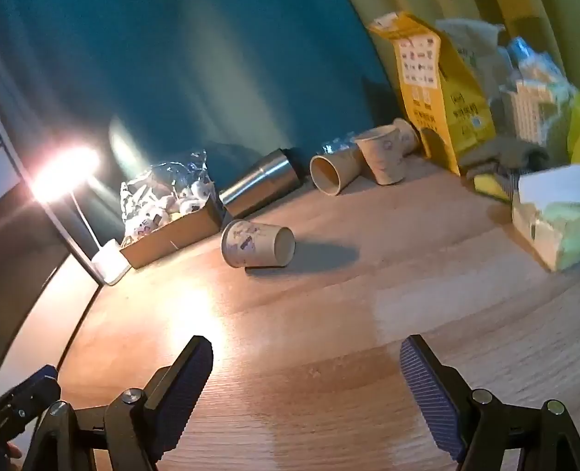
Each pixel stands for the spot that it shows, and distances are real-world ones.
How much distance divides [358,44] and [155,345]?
65.1cm

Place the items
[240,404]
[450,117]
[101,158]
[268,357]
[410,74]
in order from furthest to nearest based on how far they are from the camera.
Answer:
[101,158]
[410,74]
[450,117]
[268,357]
[240,404]

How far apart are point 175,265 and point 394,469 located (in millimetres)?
509

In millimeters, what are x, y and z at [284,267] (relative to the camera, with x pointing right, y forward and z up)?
(-7, 385, -43)

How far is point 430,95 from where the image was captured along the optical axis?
343mm

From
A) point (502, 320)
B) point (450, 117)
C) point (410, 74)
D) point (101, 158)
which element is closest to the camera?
point (502, 320)

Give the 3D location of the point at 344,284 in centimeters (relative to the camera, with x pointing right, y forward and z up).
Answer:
(6.1, 31.2, -5.5)

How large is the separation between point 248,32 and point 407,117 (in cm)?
35.6

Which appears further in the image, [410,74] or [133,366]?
[410,74]

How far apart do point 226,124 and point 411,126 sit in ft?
1.249

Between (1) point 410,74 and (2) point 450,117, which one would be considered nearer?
(2) point 450,117

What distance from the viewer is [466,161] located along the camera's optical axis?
1.101 feet

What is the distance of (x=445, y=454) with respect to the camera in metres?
0.131

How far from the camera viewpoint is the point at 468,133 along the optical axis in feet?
1.115

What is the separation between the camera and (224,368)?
28.4 centimetres

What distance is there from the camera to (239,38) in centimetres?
45.6

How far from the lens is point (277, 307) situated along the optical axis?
1.079ft

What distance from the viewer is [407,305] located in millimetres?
251

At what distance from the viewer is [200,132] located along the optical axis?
588 mm

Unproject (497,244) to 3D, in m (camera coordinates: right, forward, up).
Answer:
(0.225, 0.250, -0.005)

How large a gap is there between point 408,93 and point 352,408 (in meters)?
0.470

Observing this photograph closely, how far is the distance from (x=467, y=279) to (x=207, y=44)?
58.9 centimetres

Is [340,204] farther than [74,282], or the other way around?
[74,282]
